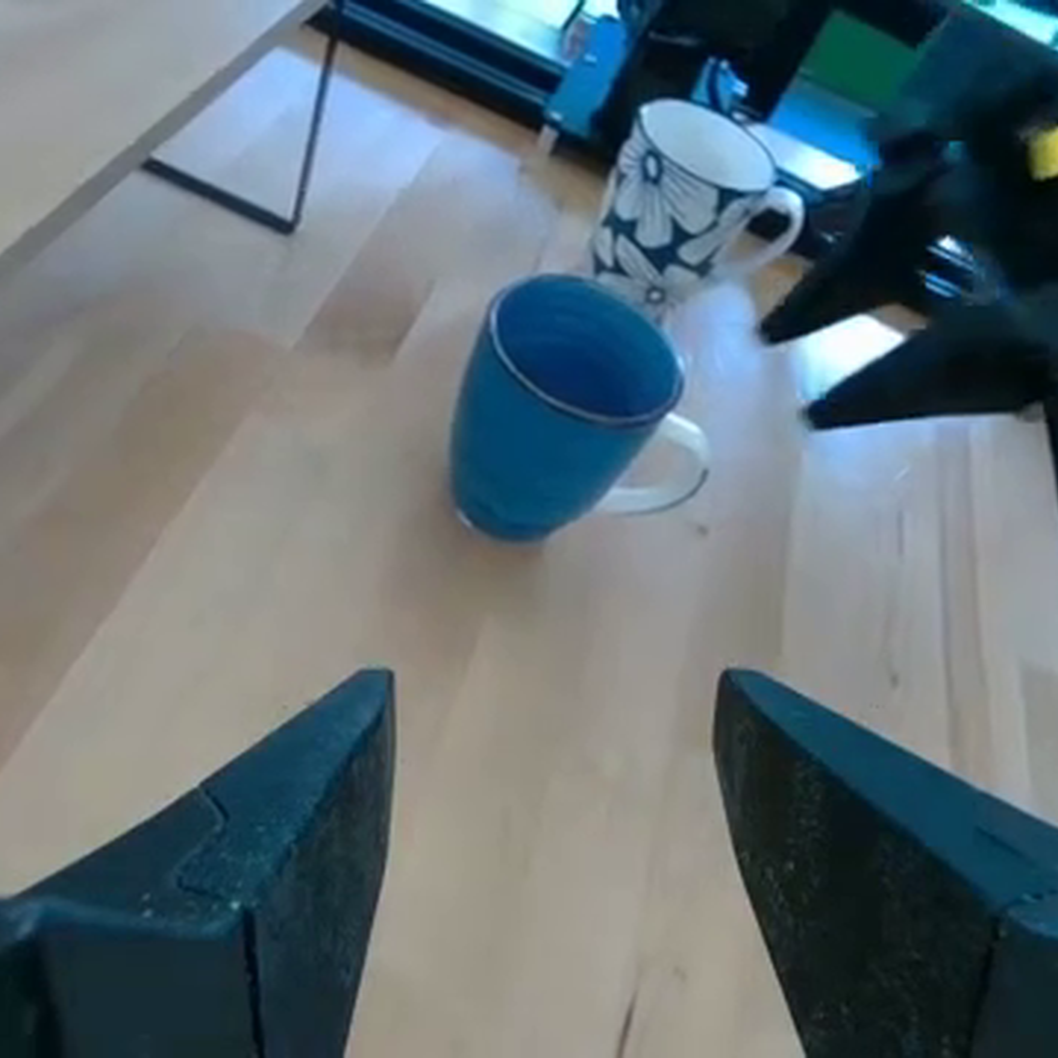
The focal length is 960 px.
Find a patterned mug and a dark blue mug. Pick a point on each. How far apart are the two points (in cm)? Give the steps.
Patterned mug: pixel (695, 174), depth ≈ 51.7 cm
Dark blue mug: pixel (577, 368), depth ≈ 44.6 cm
Offset across the image ≈ 13.9 cm
Depth offset = 51.7 − 44.6 = 7.1 cm
Distance = √(offset across the image² + depth offset²) = √(13.9² + 7.1²) = 15.6 cm
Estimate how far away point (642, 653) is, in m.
0.446
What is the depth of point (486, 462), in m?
0.419
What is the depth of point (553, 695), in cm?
41.8
